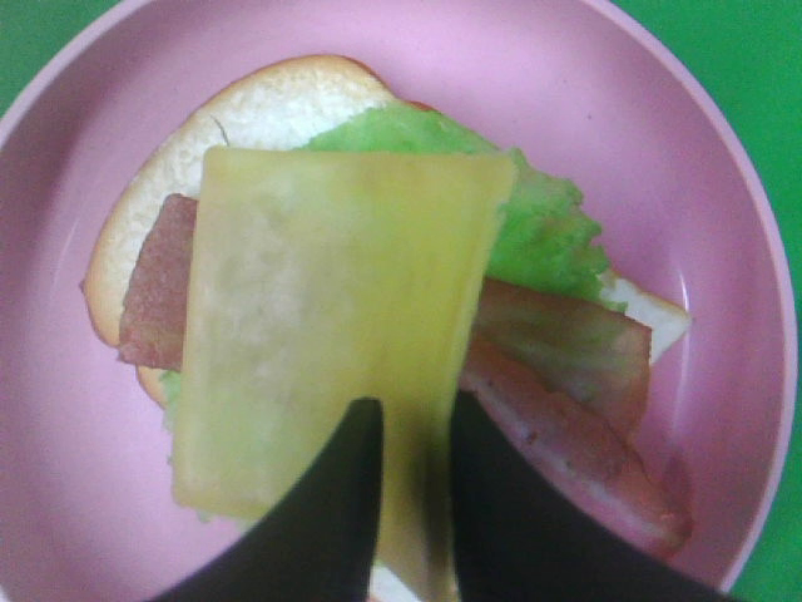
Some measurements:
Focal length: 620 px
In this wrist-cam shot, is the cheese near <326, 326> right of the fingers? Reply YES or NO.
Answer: NO.
